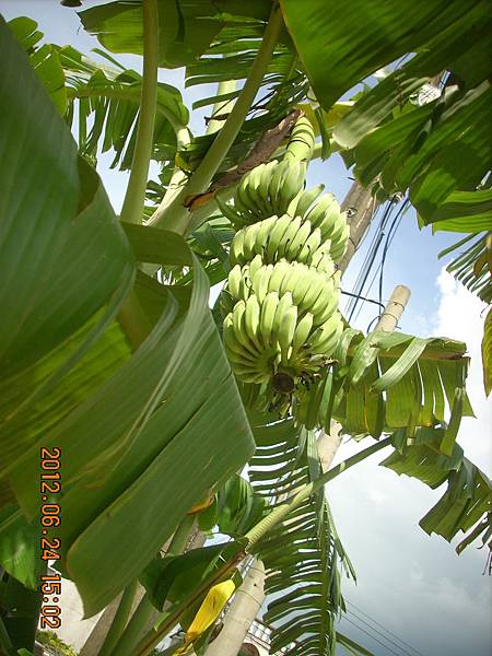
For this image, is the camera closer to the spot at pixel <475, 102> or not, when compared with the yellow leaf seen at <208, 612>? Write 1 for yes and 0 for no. 1
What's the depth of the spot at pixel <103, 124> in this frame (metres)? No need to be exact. Around 3.36 metres.
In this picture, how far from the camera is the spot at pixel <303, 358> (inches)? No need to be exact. 90 inches or so.
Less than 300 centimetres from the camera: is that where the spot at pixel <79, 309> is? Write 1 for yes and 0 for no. 1
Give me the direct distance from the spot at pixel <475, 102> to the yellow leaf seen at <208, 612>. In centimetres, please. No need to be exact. approx 148 centimetres
